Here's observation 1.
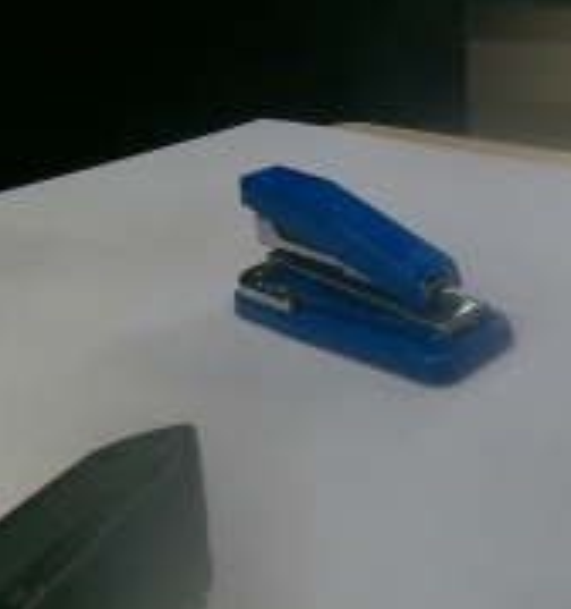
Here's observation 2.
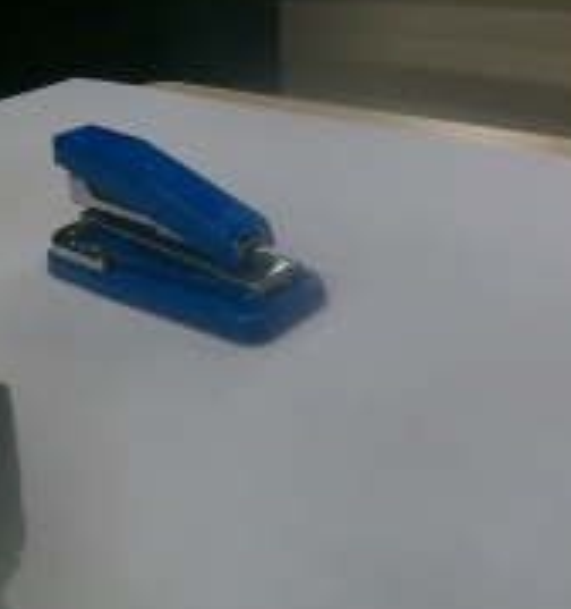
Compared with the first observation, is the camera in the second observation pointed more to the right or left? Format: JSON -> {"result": "right"}
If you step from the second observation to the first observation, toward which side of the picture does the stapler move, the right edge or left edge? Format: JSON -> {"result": "right edge"}
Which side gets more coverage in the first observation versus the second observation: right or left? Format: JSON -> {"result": "left"}
